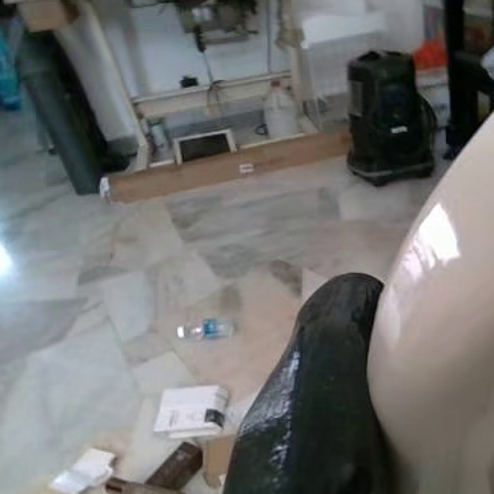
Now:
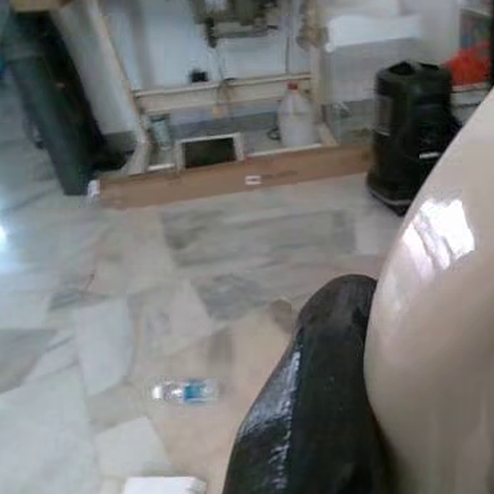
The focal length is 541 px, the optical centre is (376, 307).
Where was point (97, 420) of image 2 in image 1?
[132, 357]
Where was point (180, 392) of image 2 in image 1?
[200, 329]
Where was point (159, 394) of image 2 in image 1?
[182, 333]
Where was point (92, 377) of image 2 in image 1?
[123, 328]
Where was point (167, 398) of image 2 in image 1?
[189, 336]
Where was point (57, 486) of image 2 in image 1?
[106, 405]
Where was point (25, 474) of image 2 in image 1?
[79, 399]
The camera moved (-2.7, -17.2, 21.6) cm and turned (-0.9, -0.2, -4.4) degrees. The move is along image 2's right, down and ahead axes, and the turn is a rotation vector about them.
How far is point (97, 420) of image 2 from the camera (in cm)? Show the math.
In image 1: (132, 357)
Lens distortion: small
With the camera's turn undone = (132, 357) rotated by (0.9, 0.2, 4.4) degrees = (132, 330)
Disparity in y = 330 - 420 = -90 px
Pixels from centre = 330 - 307 = 23 px
Depth = (focal length * move down - pixels from centre * move ahead) / disparity = (541 * (-17.2) - 23 * 21.6) / (-90) = (-9305.2 - 496.8) / (-90) = -9802 / (-90) = 108.9 cm
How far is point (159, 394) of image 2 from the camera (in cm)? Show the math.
In image 1: (182, 333)
Lens distortion: small
With the camera's turn undone = (182, 333) rotated by (0.9, 0.2, 4.4) degrees = (183, 310)
Disparity in y = 310 - 394 = -84 px
Pixels from centre = 310 - 307 = 3 px
Depth = (focal length * move down - pixels from centre * move ahead) / disparity = (541 * (-17.2) - 3 * 21.6) / (-84) = (-9305.2 - 64.8) / (-84) = -9370 / (-84) = 111.5 cm
